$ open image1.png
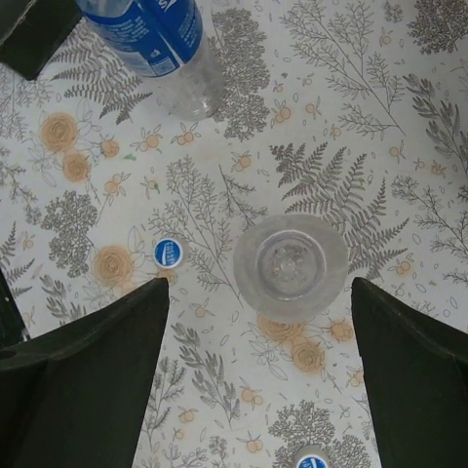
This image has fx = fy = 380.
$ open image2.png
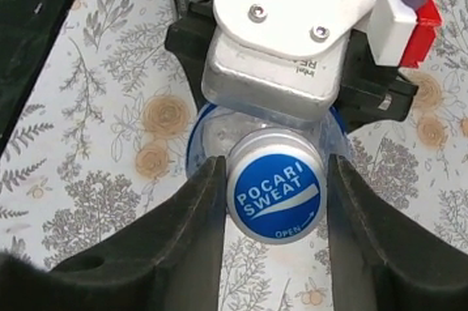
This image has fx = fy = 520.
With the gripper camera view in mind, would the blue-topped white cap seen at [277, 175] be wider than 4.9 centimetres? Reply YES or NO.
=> NO.
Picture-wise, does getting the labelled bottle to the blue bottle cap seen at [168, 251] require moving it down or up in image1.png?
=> Down.
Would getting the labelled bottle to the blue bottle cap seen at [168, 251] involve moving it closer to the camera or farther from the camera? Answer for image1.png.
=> Farther.
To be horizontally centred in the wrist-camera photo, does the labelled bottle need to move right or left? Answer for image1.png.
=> Right.
